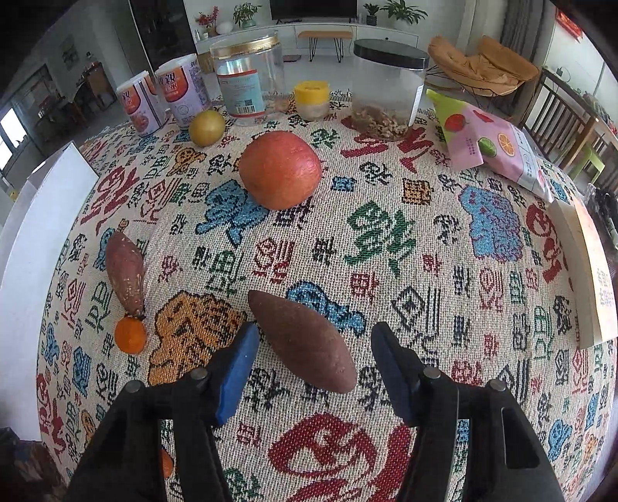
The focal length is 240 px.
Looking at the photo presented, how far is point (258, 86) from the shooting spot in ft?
0.747

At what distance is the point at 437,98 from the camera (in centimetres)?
23.2

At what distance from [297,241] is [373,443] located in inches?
6.75

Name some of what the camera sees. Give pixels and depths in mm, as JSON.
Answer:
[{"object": "patterned cloth", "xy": [386, 239], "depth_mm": 197}, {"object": "brown sweet potato", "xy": [302, 340], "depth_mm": 131}]

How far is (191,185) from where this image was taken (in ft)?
0.780

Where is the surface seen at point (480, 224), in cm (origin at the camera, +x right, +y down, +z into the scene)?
(17.6, -4.3, 20.1)

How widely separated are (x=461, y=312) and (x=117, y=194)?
1.454ft

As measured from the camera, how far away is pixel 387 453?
0.125 m

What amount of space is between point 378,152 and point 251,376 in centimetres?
26.0

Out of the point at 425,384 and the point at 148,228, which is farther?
the point at 148,228

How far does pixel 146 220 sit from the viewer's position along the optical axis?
0.223 metres

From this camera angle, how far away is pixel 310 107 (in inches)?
10.24

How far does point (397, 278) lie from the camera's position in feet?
0.594

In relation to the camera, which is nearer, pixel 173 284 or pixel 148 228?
pixel 173 284

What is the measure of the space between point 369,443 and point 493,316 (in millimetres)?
147

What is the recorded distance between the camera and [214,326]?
17.2 cm

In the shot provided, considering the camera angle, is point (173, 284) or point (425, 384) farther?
point (173, 284)

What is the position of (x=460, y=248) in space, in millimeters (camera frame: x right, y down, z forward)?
(137, -16, 190)
